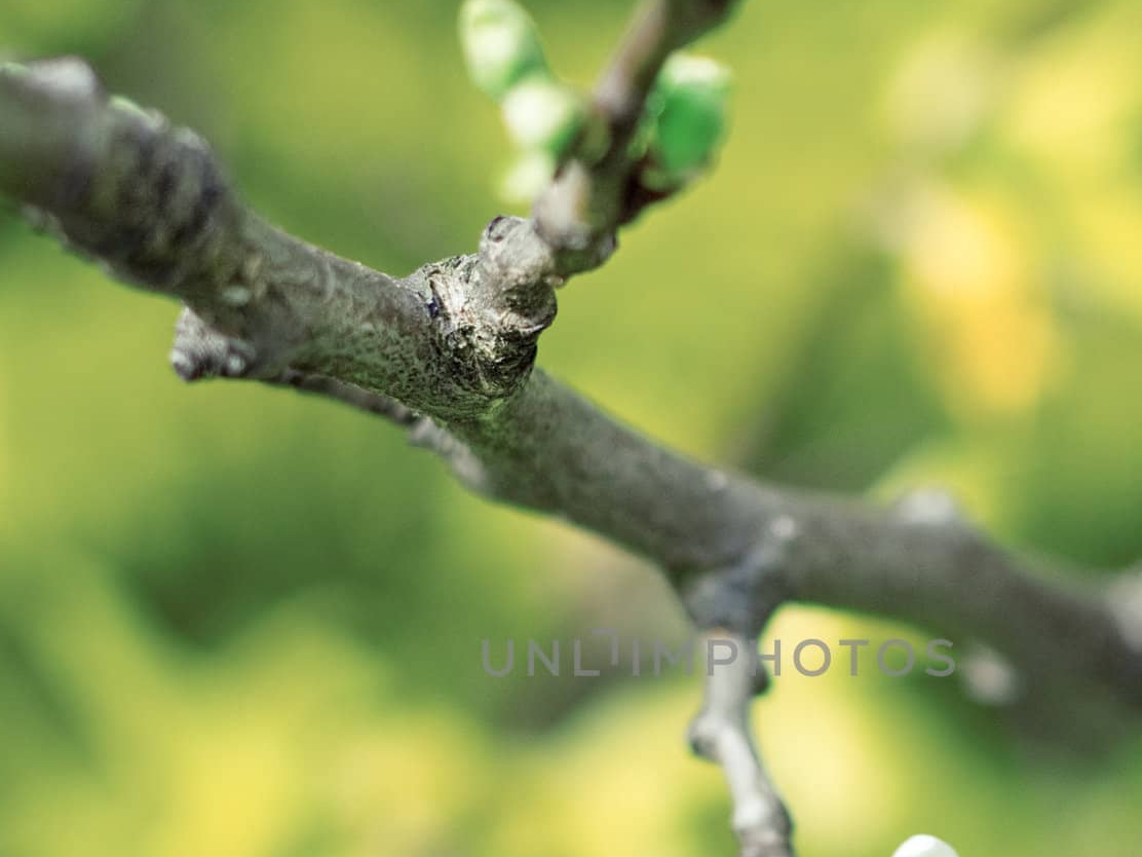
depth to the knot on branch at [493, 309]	19 centimetres
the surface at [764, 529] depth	23 centimetres
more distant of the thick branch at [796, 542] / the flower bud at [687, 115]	The thick branch
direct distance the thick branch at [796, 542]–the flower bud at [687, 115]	6 centimetres
